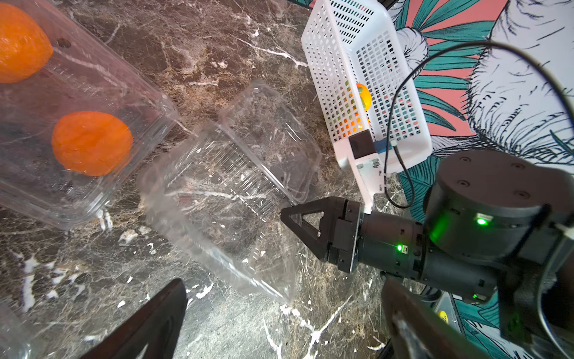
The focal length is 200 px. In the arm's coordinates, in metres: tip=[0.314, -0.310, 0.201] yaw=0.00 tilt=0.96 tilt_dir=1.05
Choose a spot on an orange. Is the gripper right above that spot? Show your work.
Orange: at (92, 140)
Where the gripper would land: (192, 262)
Offset right in the image ≈ -0.104 m
Offset up in the image ≈ 0.098 m
Image right, in the arm's axes = (cos(yaw), sin(yaw)) = (cos(0.00), sin(0.00)) = (1.000, 0.000)
Image up, in the arm's axes = (-sin(yaw), cos(yaw)) = (0.000, 1.000)
Move = offset right * image right + offset up * image up = -0.104 * (1.000, 0.000) + 0.098 * (0.000, 1.000) = (-0.104, 0.098) m
Goal = tip + move = (0.314, -0.310) + (-0.104, 0.098) = (0.210, -0.212) m
Distance to move = sqrt((-0.104)^2 + 0.098^2) = 0.143 m
Lined up (within 0.02 m)? 0.143 >= 0.02, so no
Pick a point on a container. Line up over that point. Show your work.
Container: at (216, 188)
Where the gripper would land: (192, 262)
Offset right in the image ≈ 0.019 m
Offset up in the image ≈ 0.086 m
Image right, in the arm's axes = (cos(yaw), sin(yaw)) = (cos(0.00), sin(0.00)) = (1.000, 0.000)
Image up, in the arm's axes = (-sin(yaw), cos(yaw)) = (0.000, 1.000)
Move = offset right * image right + offset up * image up = 0.019 * (1.000, 0.000) + 0.086 * (0.000, 1.000) = (0.019, 0.086) m
Goal = tip + move = (0.314, -0.310) + (0.019, 0.086) = (0.333, -0.224) m
Distance to move = sqrt(0.019^2 + 0.086^2) = 0.088 m
Lined up before the move (within 0.02 m)? 0.088 >= 0.02, so no
